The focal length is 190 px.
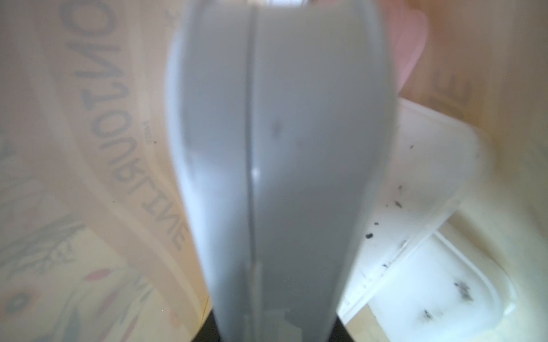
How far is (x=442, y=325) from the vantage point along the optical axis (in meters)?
0.15

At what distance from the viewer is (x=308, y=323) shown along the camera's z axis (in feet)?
0.22

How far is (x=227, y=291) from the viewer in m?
0.07

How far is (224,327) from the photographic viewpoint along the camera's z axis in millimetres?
61

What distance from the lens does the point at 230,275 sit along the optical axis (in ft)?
0.24

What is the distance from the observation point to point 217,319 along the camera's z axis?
0.209 feet

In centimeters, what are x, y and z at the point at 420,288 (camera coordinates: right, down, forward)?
(12.2, 9.2, 15.8)

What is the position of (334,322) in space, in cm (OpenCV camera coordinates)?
(2.0, 4.7, 6.2)

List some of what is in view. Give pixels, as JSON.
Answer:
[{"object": "grey pencil case", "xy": [281, 148]}]

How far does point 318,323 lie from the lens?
6.3cm

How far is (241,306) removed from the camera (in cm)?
6.9
